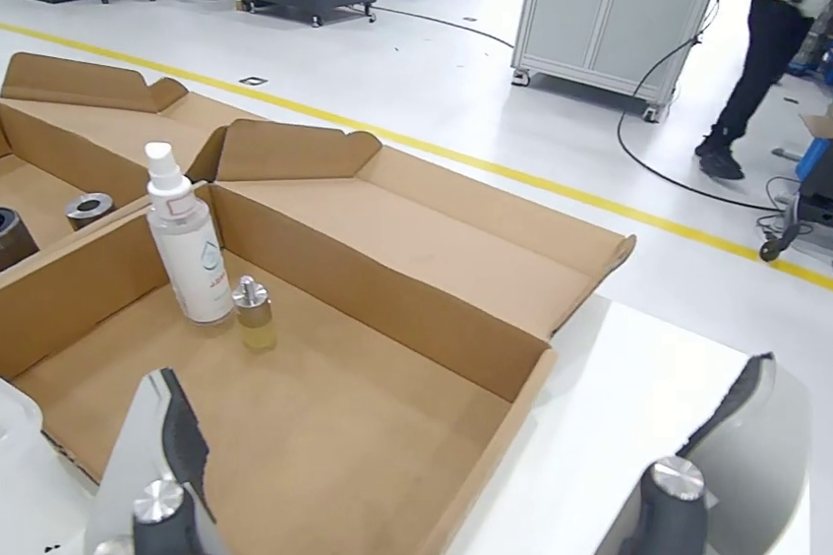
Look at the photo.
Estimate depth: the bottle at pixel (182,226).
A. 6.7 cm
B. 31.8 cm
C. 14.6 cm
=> B
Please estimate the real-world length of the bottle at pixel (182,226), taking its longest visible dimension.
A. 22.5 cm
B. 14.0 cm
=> B
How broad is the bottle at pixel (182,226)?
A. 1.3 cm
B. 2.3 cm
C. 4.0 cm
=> C
